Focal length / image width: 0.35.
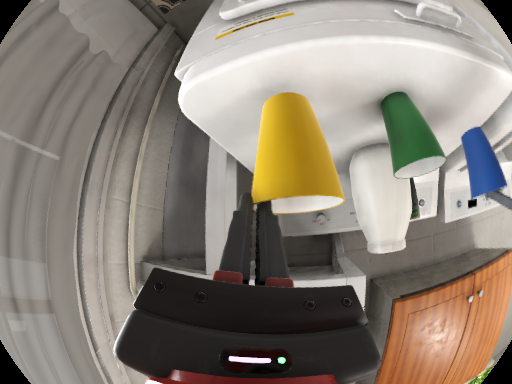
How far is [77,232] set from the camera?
13.73 inches

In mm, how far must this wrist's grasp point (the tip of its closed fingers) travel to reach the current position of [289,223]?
489

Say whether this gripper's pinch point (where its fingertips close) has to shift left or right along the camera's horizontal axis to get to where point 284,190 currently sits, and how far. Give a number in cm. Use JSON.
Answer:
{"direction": "right", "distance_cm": 2.1}

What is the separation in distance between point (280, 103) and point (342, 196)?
106 mm

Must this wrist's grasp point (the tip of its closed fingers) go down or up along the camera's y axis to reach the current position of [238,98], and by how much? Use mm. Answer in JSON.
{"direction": "up", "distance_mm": 139}

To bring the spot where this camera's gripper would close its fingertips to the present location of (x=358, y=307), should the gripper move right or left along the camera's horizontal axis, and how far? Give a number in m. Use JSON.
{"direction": "right", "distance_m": 0.039}

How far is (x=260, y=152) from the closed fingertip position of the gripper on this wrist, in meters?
0.046

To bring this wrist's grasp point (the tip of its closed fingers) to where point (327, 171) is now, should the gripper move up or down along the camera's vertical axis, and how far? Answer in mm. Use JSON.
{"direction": "up", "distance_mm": 25}

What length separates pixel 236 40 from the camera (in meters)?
0.184

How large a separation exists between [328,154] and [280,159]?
4.5 cm

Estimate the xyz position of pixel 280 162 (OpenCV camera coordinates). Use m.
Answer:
(0.019, -0.023, 0.137)

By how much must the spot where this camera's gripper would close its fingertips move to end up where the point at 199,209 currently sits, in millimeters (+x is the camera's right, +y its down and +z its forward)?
(-284, 79, 696)

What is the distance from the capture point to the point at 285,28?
0.525 ft

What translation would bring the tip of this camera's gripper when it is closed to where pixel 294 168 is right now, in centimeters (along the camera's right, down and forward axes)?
(2.9, -2.7, -3.8)

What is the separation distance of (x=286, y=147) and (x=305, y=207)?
89 millimetres

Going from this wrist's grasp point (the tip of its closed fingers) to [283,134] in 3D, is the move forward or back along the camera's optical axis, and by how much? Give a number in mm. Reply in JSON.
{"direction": "back", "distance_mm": 23}

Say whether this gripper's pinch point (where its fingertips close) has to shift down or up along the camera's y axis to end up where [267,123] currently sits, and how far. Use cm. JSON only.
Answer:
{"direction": "up", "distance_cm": 7.5}

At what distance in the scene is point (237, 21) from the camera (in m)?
0.208

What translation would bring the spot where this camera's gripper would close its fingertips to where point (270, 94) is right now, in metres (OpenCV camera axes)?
(0.020, -0.142, 0.050)

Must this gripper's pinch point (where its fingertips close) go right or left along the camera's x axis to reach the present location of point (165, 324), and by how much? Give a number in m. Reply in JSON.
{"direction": "left", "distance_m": 0.025}
